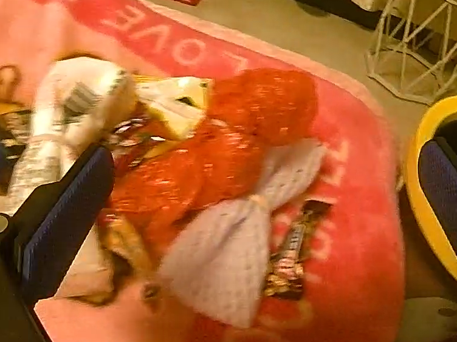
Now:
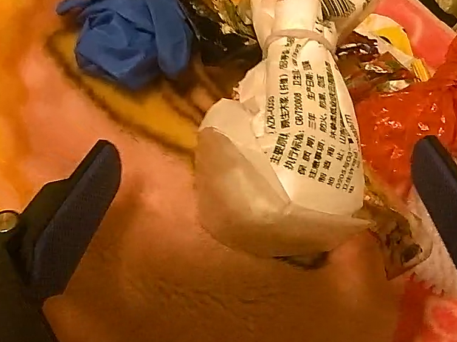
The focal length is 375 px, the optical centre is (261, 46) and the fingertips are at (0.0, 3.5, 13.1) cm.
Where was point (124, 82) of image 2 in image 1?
out of view
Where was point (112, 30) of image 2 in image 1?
out of view
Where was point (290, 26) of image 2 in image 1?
[38, 133]
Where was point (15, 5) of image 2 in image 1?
out of view
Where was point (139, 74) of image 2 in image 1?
out of view
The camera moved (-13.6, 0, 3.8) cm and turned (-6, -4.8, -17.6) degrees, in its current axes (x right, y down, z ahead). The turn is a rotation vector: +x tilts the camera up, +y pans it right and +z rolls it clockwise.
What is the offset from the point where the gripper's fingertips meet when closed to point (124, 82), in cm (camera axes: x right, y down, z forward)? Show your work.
In image 1: out of view, so can't triangulate
Depth ≈ 15.1 cm
Right of the camera ≈ -5.8 cm
Down from the camera ≈ 1.6 cm
From the fingertips = (right, down, depth) - fingertips = (-5.8, 1.6, 15.1) - (0.0, 3.5, 13.1) = (-5.8, -1.9, 2.0) cm
Would the fingertips close on that exact spot? no
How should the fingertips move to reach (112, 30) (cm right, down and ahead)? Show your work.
In image 1: out of view, so can't triangulate
Depth ≈ 15.3 cm
Right of the camera ≈ -6.4 cm
Down from the camera ≈ -0.7 cm
From the fingertips = (right, down, depth) - fingertips = (-6.4, -0.7, 15.3) - (0.0, 3.5, 13.1) = (-6.4, -4.2, 2.2) cm
Would the fingertips close on that exact spot? no
